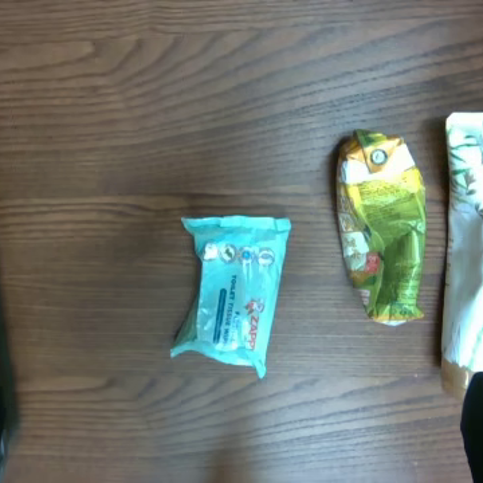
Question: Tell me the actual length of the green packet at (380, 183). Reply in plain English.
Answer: Probably 131 mm.

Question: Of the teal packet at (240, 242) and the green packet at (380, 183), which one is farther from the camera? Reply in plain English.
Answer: I think the teal packet.

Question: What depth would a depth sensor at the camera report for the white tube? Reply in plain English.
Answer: Somewhere near 310 mm.

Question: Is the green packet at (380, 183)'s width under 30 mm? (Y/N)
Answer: N

